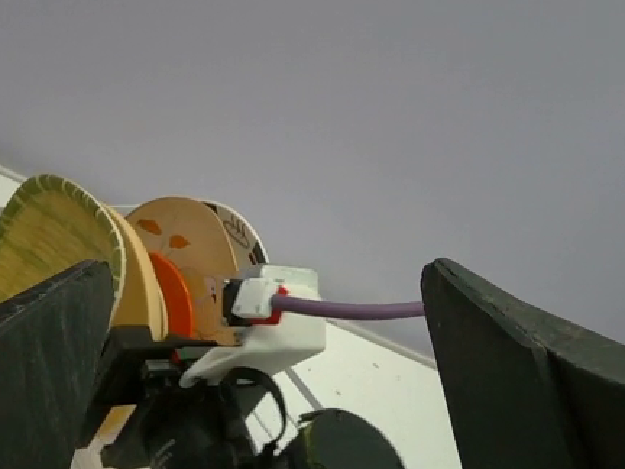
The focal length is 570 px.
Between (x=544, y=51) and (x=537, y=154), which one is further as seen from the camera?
(x=537, y=154)

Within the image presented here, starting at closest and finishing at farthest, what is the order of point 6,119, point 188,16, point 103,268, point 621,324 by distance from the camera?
point 103,268 → point 188,16 → point 6,119 → point 621,324

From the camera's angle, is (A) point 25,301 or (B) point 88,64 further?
(B) point 88,64

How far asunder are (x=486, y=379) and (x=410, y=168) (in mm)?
703

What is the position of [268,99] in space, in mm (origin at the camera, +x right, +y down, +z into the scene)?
(-58, -176, 725)

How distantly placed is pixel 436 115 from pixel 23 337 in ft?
2.33

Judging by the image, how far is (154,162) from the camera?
76.5 centimetres

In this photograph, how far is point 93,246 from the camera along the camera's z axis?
41.6cm

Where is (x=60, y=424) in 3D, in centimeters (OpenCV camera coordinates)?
(-5.2, 3.9, 11.6)

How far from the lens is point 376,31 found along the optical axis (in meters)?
0.69

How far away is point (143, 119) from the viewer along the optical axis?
0.73m

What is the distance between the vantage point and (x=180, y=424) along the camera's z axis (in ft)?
0.97

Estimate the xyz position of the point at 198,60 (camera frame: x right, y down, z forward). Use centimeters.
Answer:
(-14.2, -21.8, 69.1)

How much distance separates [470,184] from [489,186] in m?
0.03

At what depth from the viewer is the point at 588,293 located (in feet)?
3.10

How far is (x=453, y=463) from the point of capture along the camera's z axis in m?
0.79

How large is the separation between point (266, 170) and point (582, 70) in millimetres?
431

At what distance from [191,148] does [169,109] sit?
0.06 m

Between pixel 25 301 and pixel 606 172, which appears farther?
pixel 606 172

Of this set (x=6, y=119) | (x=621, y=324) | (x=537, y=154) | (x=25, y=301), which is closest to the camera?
(x=25, y=301)

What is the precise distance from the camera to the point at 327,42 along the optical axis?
690 millimetres

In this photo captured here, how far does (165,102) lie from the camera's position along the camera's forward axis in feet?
2.36

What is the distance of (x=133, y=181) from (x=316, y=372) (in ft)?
1.19
